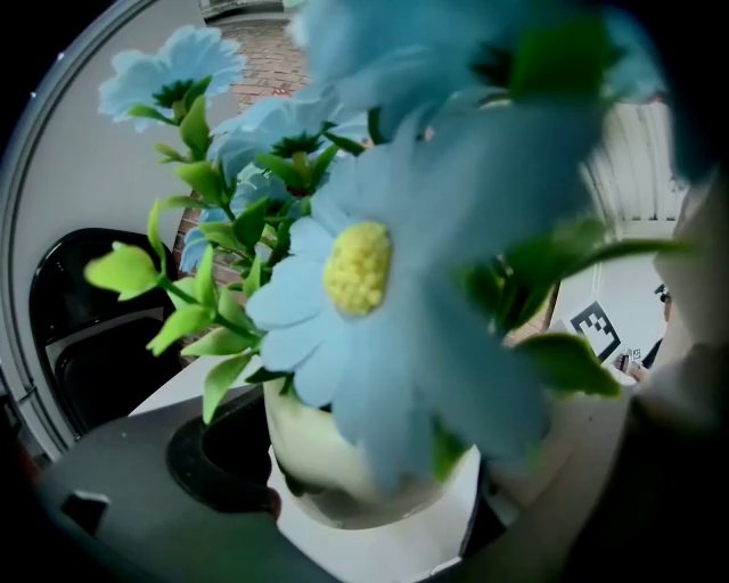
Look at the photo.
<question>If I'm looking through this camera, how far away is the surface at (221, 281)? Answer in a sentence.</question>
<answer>The surface at (221, 281) has a depth from the camera of 19.4 in.</answer>
